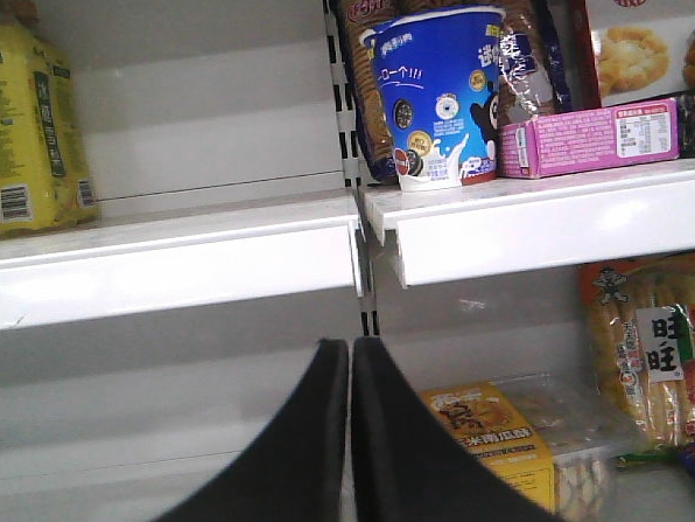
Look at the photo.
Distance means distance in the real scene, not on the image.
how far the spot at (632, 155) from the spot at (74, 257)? 30.5 cm
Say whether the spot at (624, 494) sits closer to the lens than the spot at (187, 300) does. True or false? false
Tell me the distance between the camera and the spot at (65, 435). 66.6 cm
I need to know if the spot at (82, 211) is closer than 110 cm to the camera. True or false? true
